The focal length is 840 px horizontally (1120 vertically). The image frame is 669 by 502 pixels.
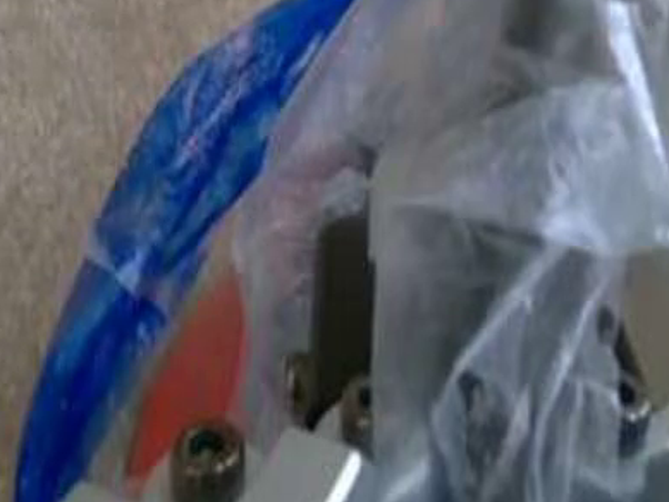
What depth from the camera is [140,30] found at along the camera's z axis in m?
0.369

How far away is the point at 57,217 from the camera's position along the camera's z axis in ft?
1.090

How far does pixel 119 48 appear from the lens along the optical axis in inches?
14.27

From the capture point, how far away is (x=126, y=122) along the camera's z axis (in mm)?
356

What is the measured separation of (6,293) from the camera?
0.316 metres

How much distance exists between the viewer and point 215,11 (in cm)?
38.9

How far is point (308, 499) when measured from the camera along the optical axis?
8.1cm
